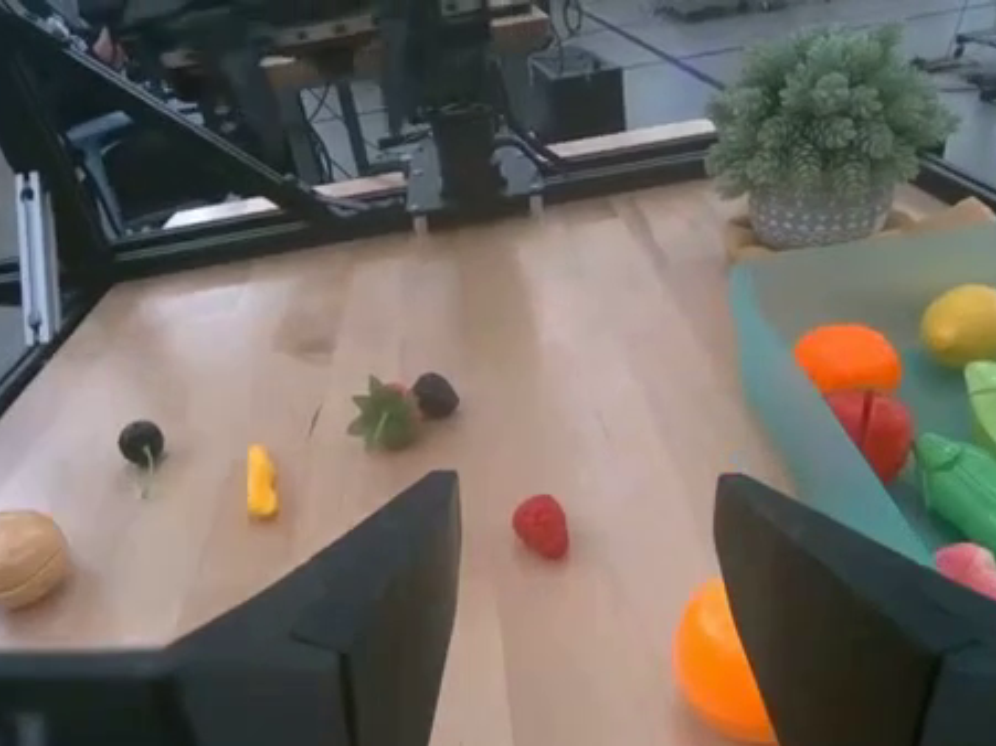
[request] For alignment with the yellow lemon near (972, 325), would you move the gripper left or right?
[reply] From what I can see, right.
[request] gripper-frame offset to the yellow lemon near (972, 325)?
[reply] Go 0.214 metres to the right, 0.039 metres down and 0.251 metres forward.
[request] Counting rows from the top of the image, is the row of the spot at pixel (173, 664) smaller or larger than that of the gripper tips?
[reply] The row number is larger for the spot at pixel (173, 664).
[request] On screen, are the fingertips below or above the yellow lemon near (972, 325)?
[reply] The fingertips appear below the yellow lemon near (972, 325) in the image.
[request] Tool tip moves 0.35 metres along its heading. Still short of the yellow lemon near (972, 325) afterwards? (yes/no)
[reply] no
